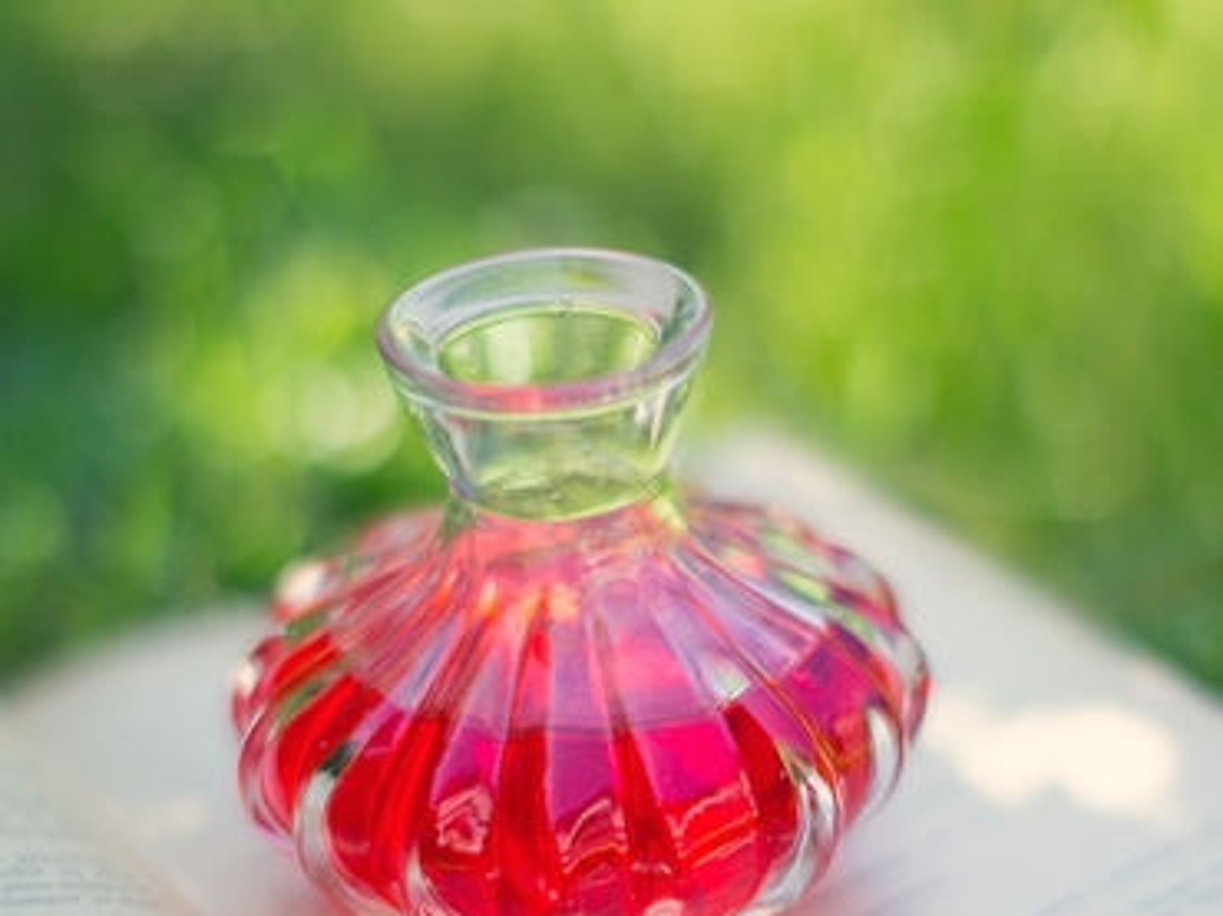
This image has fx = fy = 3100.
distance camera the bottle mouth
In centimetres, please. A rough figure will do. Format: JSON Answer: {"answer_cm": 37}
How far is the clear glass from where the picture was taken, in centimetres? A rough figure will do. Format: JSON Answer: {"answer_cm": 36}
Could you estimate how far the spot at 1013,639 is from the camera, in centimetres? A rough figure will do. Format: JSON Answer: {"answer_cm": 43}
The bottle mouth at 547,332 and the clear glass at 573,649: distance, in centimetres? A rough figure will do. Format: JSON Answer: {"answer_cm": 4}
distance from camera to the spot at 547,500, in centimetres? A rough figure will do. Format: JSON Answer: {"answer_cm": 36}
